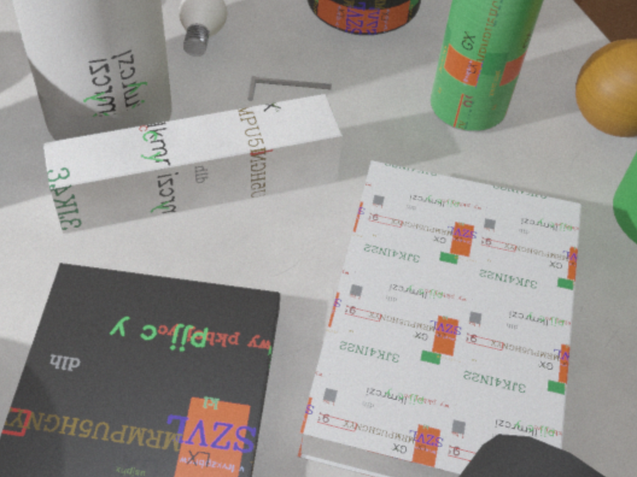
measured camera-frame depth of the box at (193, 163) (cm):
53.6
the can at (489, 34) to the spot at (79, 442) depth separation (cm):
9.3
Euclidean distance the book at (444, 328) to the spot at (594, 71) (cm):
21.7
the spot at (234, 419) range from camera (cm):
47.0
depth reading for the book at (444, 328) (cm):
49.5
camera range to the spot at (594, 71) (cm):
59.7
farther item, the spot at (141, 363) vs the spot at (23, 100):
spot at (23, 100)
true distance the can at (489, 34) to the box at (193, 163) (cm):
19.4
